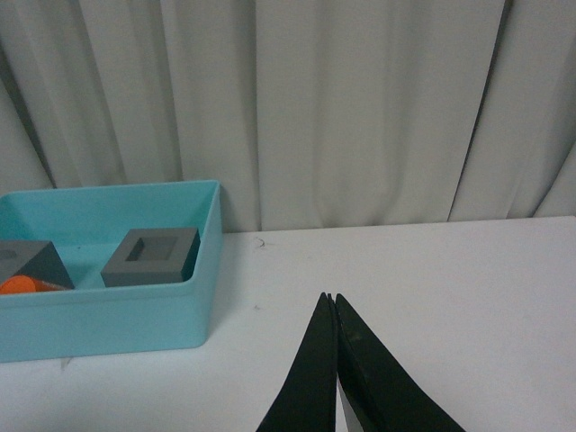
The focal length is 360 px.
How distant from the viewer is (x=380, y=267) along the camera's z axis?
1.700ft

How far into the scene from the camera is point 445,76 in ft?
1.527

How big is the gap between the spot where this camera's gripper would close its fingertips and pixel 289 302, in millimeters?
371

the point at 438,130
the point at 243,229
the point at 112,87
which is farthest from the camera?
the point at 243,229

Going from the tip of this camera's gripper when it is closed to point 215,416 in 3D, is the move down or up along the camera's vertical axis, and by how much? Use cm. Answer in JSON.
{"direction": "down", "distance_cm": 16.3}

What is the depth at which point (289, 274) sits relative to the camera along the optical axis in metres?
0.509

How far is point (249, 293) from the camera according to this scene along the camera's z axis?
47.7cm

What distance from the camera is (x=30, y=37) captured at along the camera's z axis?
1.355 feet

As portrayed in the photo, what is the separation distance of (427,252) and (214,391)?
36.5cm

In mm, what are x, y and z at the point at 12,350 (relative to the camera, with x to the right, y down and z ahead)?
(-293, 138, 375)

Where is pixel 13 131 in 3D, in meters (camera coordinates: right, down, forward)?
(-0.379, -0.122, 0.489)

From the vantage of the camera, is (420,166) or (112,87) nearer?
(112,87)

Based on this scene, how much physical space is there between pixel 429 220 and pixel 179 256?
0.421 m

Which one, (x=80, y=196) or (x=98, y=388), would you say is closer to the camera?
(x=98, y=388)

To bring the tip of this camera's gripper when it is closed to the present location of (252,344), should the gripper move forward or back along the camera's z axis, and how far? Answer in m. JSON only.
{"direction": "forward", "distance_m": 0.307}

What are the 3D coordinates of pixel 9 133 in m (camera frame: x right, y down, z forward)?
(-0.385, -0.119, 0.488)

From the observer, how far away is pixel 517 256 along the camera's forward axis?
0.535m

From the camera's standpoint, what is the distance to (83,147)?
1.640 ft

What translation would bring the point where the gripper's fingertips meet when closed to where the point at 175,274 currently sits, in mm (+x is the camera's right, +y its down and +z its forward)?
(-130, 36, 287)

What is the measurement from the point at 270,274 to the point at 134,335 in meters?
0.194

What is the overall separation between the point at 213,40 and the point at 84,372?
0.408 metres

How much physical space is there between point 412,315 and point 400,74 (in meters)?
0.317

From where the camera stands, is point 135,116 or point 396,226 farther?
point 396,226

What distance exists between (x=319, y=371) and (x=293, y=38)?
1.441 feet

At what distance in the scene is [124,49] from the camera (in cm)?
43.2

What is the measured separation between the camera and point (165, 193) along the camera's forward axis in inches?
21.17

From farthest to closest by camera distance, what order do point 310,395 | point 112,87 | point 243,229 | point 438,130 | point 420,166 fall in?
point 243,229
point 420,166
point 438,130
point 112,87
point 310,395
